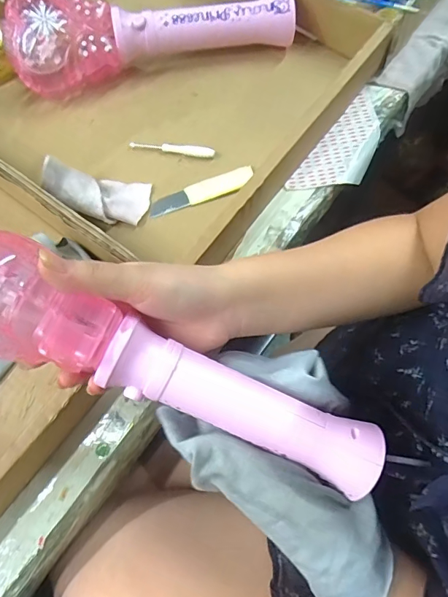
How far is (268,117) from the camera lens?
439 millimetres

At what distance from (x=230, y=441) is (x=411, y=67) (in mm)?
446

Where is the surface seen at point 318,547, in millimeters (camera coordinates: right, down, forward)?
(57, 149, 261)

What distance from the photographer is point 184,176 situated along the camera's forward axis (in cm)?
42.5

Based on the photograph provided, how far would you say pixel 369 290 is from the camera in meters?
0.33

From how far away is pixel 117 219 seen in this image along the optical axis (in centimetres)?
40.5

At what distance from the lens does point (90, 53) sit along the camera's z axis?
0.42 metres

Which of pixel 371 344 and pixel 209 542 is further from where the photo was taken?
pixel 371 344

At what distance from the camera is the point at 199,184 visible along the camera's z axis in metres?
0.41

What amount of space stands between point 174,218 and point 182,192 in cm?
2.7

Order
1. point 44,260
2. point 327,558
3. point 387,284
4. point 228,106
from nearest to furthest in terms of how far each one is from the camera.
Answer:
point 44,260
point 327,558
point 387,284
point 228,106

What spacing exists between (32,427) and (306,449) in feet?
0.61

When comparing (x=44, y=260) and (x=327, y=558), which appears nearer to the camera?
(x=44, y=260)

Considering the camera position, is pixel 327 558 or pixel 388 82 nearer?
pixel 327 558

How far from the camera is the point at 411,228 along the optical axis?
0.34 m

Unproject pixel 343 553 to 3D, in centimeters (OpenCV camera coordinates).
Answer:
(7.2, 15.3, 26.2)

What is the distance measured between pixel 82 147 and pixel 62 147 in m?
0.02

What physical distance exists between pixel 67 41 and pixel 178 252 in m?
0.23

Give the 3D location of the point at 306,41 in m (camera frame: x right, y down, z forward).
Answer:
(0.091, -0.283, 0.481)

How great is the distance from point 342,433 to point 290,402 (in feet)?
0.12

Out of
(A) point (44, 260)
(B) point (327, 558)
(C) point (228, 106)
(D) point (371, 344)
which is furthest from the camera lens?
(C) point (228, 106)

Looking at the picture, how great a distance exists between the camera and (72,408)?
12.23 inches

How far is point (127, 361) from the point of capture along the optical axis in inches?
9.94
